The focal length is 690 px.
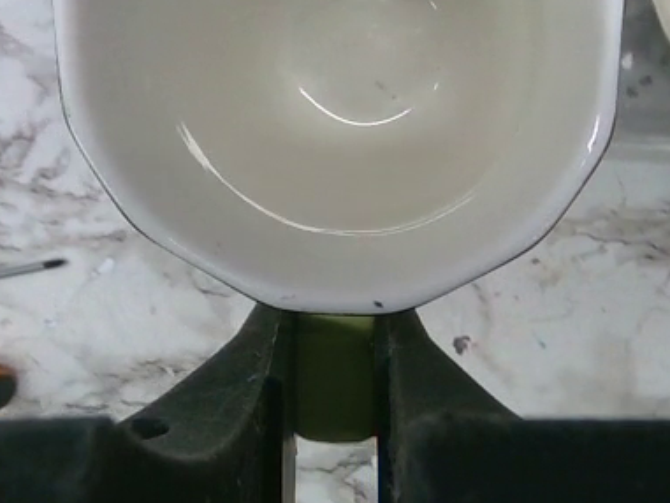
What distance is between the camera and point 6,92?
0.407 m

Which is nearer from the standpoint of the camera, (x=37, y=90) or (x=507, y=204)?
(x=507, y=204)

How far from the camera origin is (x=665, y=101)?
0.916ft

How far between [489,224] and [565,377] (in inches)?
9.05

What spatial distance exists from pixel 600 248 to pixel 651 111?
63 millimetres

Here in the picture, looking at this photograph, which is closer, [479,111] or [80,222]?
[479,111]

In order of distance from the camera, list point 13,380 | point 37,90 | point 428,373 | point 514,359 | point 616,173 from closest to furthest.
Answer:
point 428,373, point 616,173, point 514,359, point 37,90, point 13,380

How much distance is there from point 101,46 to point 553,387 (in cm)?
26.8

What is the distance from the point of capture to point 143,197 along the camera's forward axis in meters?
0.105

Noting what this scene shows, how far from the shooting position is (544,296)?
12.20 inches

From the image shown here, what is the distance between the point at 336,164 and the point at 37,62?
1.112 feet

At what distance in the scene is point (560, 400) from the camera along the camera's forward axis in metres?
0.314

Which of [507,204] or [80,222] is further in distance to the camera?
[80,222]

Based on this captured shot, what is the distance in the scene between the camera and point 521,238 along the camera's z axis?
101 millimetres

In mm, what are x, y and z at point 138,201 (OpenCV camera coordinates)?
(-29, -8, 104)

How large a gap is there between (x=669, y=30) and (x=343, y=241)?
124mm

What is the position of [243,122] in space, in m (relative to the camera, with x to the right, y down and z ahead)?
(-0.015, -0.022, 0.118)

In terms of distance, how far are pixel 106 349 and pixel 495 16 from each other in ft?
1.140

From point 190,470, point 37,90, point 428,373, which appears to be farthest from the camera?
point 37,90

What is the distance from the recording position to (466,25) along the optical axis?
0.113 meters

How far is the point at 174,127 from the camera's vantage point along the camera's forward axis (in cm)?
11.1

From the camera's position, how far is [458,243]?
10.7cm

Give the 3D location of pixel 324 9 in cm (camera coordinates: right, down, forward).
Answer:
(-0.2, -4.3, 11.9)
